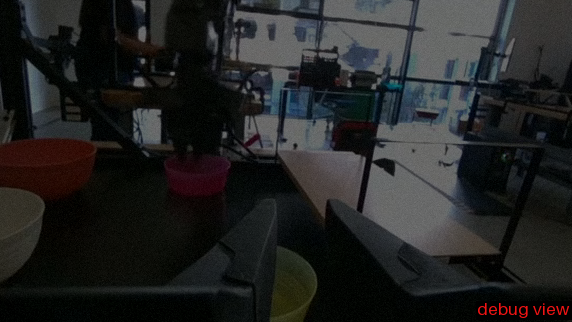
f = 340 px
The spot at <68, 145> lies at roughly 0.6 m from the camera.
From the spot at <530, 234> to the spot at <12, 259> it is 3.1 m.
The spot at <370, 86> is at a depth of 3.0 m.
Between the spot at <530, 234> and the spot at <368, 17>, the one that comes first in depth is the spot at <530, 234>.
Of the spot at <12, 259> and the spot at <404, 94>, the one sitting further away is the spot at <404, 94>.
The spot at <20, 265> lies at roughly 0.3 m from the camera.
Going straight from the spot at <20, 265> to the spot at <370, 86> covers 2.9 m.
